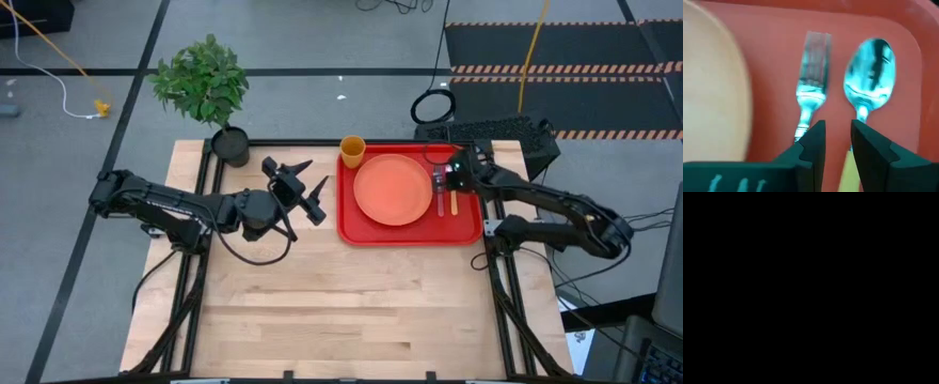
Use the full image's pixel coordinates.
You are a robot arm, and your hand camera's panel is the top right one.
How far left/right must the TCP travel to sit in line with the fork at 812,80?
Left by 18 millimetres

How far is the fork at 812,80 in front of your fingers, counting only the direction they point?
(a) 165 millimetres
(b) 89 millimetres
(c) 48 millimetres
c

